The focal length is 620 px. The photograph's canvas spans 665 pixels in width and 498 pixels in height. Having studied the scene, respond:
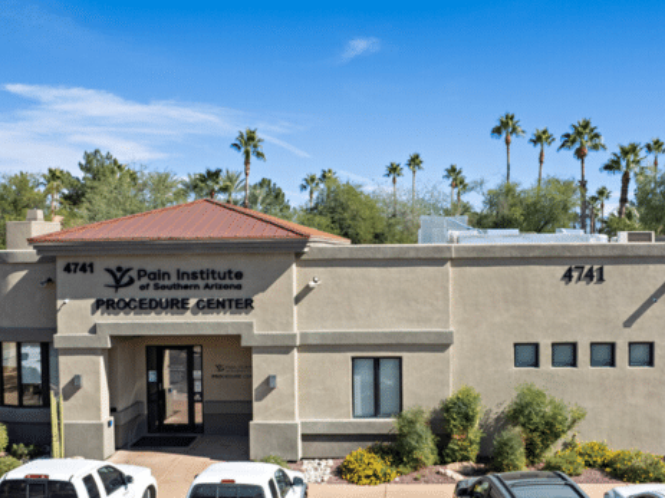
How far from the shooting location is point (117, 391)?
55.6 ft

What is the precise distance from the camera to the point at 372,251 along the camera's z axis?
51.4ft

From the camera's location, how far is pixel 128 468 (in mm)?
13098

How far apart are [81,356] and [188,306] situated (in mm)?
3069

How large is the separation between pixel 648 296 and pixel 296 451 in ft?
31.8

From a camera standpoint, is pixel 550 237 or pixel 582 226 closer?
pixel 550 237

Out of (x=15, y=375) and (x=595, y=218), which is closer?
(x=15, y=375)

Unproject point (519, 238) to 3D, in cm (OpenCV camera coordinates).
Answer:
(554, -30, 1820)

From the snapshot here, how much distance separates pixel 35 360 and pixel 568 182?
46.8m

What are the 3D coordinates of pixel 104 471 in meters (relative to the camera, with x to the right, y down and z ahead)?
(-4.26, 4.17, 11.99)

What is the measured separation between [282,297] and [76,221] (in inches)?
1412

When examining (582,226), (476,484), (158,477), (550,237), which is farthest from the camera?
(582,226)

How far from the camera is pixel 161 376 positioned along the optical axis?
18.6 metres

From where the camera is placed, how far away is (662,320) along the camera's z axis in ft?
50.2

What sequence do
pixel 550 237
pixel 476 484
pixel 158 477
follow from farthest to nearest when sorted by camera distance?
pixel 550 237 → pixel 158 477 → pixel 476 484

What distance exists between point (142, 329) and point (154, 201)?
34.9 m

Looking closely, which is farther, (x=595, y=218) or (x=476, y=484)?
(x=595, y=218)

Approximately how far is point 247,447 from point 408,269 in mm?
6443

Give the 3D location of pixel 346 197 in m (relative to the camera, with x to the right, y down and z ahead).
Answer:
(1.30, -4.53, 54.72)

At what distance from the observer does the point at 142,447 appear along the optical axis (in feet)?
56.7

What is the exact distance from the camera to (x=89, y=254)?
16.2 metres

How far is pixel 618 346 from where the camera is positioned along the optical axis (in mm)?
15381

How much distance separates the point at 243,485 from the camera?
1034 cm
